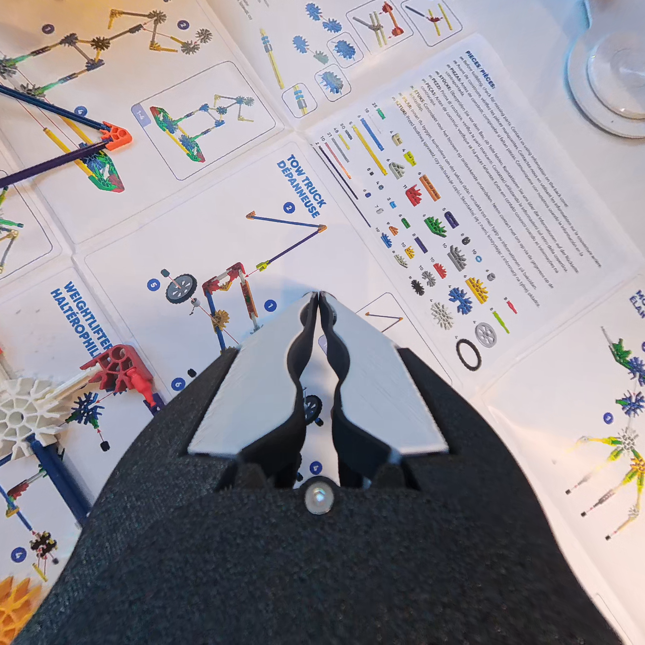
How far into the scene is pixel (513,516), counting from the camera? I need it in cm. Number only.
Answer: 5.3
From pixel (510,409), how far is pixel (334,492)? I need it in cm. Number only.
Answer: 15.3
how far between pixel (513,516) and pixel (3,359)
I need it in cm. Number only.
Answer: 21.8
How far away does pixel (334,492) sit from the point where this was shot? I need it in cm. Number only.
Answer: 5.3
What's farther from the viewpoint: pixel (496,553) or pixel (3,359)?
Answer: pixel (3,359)
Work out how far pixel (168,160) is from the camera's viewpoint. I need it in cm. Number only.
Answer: 15.7
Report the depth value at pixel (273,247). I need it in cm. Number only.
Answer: 15.7
